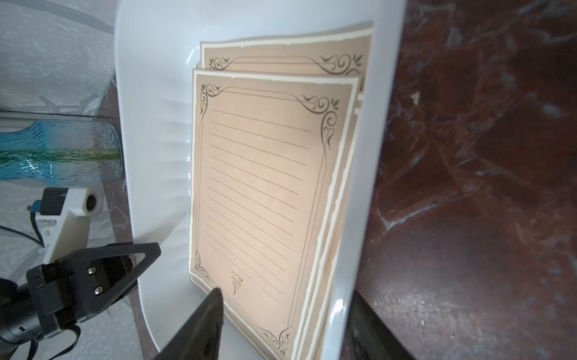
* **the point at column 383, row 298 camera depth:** 14.5 centimetres
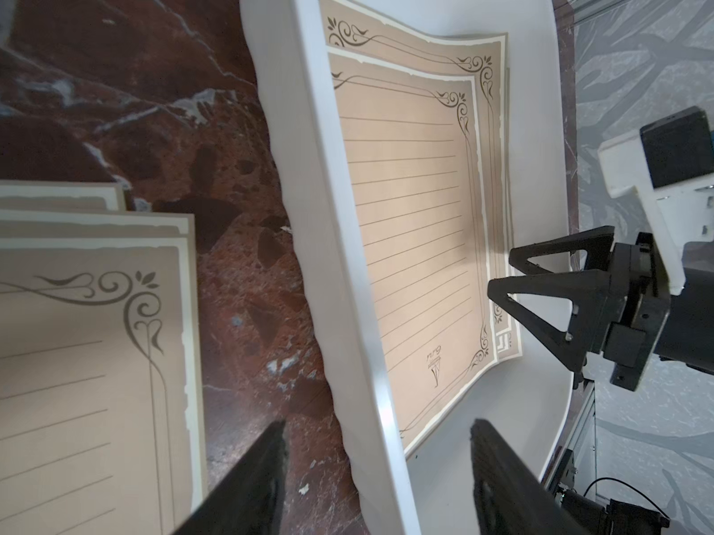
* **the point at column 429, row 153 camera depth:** 23.1 centimetres
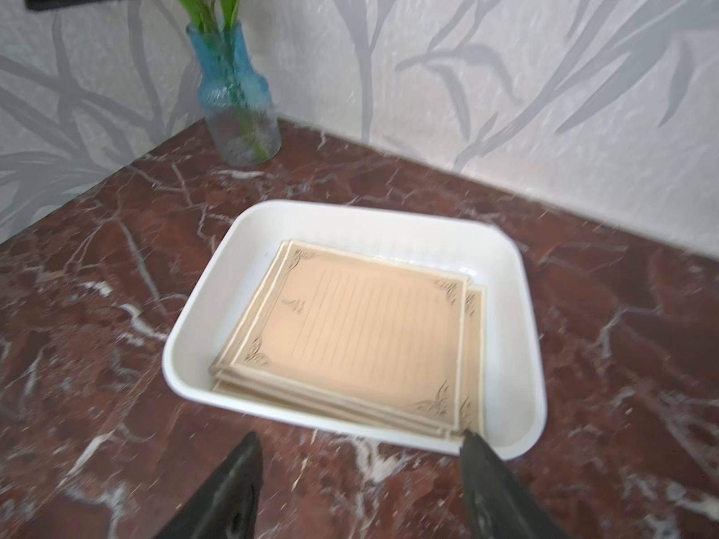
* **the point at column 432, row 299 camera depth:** 39.8 centimetres
